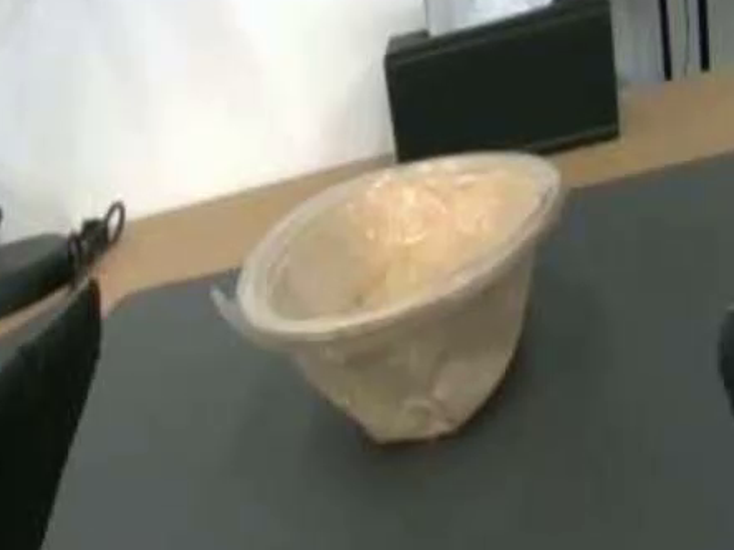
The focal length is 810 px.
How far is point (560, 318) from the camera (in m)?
0.445
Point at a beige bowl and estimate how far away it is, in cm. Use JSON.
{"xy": [415, 352], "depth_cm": 33.2}
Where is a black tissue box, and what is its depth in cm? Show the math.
Location: (526, 82)
Opposite edges: (389, 96), (614, 64)
Size in pixels = √((614 - 389)² + (96 - 64)²) = 227 px
True size ≈ 19.3 cm
Depth = focal length · true size / size in pixels = 810 · 19.3 / 227 = 68.9 cm
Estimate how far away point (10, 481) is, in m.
0.100
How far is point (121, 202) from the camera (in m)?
0.849
